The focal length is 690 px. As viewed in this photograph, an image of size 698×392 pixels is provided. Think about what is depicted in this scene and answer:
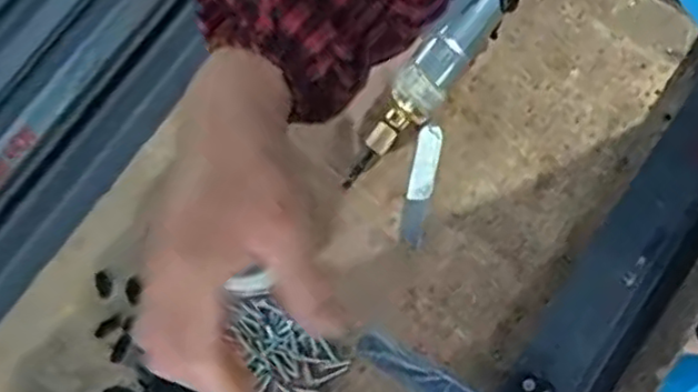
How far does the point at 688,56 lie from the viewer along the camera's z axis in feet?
1.823

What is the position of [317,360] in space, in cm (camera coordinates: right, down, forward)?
(-2.1, 12.7, 53.5)

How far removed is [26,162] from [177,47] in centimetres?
15.4

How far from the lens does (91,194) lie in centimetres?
66.3

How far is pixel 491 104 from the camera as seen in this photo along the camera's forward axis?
1.912ft

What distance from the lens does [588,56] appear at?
57.9 cm

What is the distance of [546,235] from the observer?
531 millimetres

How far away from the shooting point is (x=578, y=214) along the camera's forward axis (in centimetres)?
53.1

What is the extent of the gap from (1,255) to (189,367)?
31.5 centimetres

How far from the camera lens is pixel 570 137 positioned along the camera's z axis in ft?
1.832

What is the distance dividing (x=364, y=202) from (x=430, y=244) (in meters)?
0.064

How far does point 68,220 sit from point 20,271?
5.6 centimetres

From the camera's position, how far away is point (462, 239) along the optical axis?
21.60 inches

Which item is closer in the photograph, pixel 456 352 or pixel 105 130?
pixel 456 352

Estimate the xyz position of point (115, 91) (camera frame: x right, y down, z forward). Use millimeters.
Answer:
(-175, -77, 615)

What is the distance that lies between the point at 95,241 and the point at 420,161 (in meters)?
0.267

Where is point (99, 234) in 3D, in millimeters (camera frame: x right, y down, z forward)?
(-191, 35, 609)

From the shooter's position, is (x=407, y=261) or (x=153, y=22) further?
(x=153, y=22)

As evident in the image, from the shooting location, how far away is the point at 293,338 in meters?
0.541

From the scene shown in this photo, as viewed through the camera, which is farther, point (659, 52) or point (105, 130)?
point (105, 130)

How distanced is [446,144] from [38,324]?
350 millimetres
